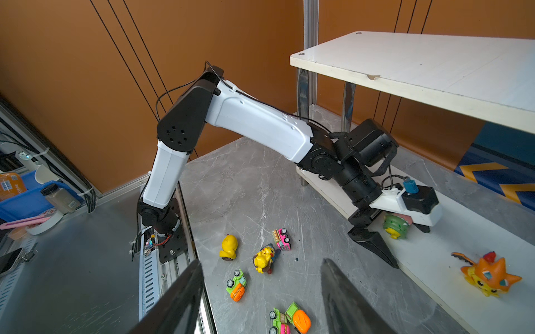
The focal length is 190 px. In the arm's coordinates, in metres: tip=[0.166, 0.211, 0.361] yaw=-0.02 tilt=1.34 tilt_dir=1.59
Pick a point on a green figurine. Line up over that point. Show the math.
Green figurine: at (393, 227)
Spot straight below the gripper: below the image
Error right in the image ≈ 0.217 m
Error up in the image ≈ 0.156 m
Image right, in the arm's axes = (cos(yaw), sin(yaw)) = (cos(-0.02), sin(-0.02)) = (1.000, -0.020)
Image up, in the arm's axes = (-sin(yaw), cos(yaw)) = (0.020, 1.000)
Move = error right × image right + error up × image up = 0.217 × (1.000, -0.020) + 0.156 × (0.020, 1.000) = (0.220, 0.152) m
Target = tip + move = (0.166, 0.211) + (0.220, 0.152) = (0.386, 0.363) m
Distance to move = √(0.220² + 0.152²) = 0.267 m
Already lined up (within 0.02 m)? 0.267 ≥ 0.02, so no
